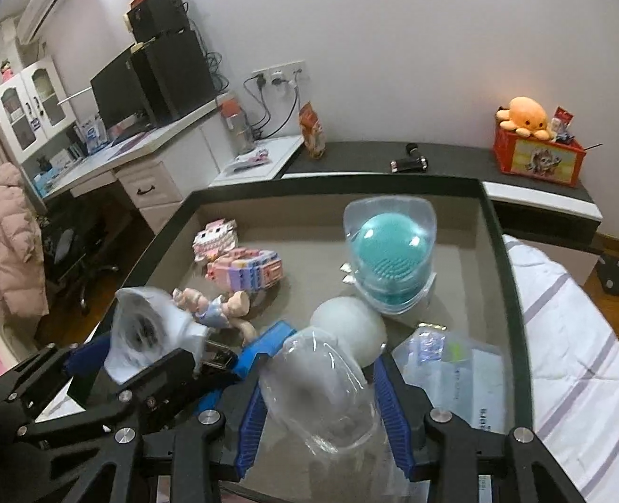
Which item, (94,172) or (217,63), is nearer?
(94,172)

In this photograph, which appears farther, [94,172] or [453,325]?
[94,172]

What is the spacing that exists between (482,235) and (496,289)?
5.6 cm

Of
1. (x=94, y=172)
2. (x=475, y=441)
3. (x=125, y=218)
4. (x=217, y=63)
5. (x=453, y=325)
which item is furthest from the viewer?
(x=125, y=218)

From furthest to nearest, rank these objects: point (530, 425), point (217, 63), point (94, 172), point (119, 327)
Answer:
point (217, 63) → point (94, 172) → point (119, 327) → point (530, 425)

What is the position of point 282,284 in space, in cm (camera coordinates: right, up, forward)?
(-2.2, -2.6, 23.7)

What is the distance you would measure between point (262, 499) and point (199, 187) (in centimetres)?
112.6

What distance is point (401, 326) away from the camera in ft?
0.59

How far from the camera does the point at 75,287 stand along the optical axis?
1.50 m

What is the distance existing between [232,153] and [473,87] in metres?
1.03

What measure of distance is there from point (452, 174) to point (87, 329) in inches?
78.67

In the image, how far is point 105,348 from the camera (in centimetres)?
14.5

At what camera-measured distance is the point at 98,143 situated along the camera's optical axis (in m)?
1.54

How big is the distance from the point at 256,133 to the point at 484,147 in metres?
1.00

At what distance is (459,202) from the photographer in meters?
0.21

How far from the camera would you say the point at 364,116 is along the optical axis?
108.6 cm

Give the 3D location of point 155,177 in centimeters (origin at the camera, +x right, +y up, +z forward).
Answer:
(-55.3, 28.4, 92.6)

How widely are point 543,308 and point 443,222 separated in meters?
0.11

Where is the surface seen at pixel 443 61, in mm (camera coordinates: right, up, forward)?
(466, 712, 811)

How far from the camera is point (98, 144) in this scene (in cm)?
154.5

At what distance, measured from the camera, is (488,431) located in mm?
61

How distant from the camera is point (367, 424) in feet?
0.32

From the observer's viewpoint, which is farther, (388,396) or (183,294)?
(183,294)
